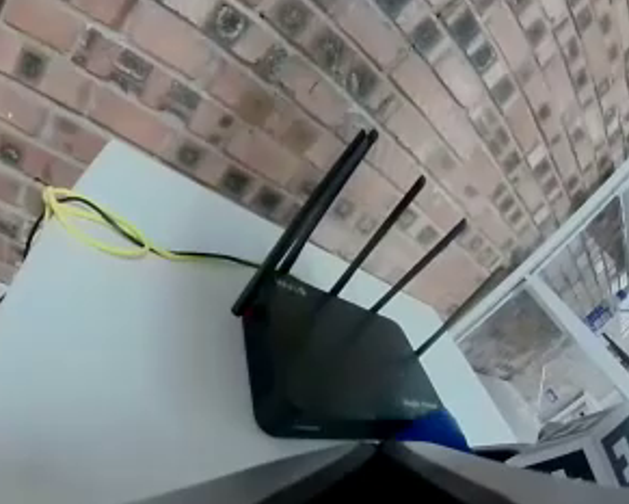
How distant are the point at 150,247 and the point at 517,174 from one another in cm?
73.5

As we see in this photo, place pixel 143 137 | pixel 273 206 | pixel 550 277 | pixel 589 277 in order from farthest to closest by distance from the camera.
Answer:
1. pixel 589 277
2. pixel 550 277
3. pixel 273 206
4. pixel 143 137

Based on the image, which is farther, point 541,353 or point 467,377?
point 541,353

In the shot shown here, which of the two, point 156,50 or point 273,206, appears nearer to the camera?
point 156,50

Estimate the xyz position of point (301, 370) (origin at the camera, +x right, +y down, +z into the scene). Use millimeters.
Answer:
(-13, 103, 274)

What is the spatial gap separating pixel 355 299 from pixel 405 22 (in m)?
0.474

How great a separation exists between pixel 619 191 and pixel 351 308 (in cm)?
89.1

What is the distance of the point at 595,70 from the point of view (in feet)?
1.712

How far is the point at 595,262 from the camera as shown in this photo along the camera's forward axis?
3.339 ft

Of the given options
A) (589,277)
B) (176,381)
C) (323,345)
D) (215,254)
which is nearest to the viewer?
(176,381)

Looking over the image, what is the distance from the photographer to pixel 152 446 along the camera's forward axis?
0.631ft

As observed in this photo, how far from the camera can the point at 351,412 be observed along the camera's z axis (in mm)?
270

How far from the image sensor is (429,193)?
637 millimetres

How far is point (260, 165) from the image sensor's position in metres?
0.531

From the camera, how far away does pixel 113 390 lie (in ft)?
0.674

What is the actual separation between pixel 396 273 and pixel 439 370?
26.0 centimetres

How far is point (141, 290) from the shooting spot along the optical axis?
29.0cm

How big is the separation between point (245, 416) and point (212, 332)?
88mm

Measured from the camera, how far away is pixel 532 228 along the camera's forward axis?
2.576 ft

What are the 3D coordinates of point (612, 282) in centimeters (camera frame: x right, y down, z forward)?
(145.5, 12.8, 119.2)

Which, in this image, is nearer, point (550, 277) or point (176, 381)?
point (176, 381)

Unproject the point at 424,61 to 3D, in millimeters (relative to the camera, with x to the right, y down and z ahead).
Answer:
(169, -316, 476)

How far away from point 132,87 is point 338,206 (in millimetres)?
383
